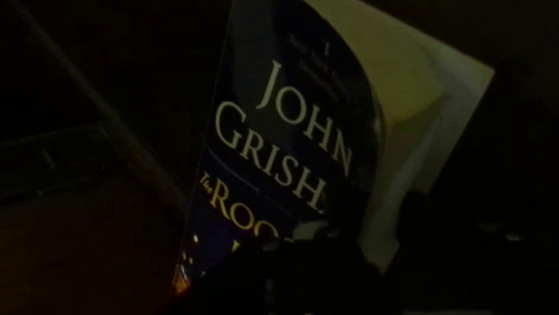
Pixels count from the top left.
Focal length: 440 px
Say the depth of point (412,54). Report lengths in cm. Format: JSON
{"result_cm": 15}
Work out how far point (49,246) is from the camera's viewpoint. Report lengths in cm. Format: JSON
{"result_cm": 27}
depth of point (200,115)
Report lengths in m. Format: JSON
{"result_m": 0.27}
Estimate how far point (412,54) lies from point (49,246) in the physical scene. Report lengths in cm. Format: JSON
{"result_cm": 23}
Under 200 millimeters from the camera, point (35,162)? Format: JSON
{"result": false}
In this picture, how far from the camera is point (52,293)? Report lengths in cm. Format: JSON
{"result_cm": 25}
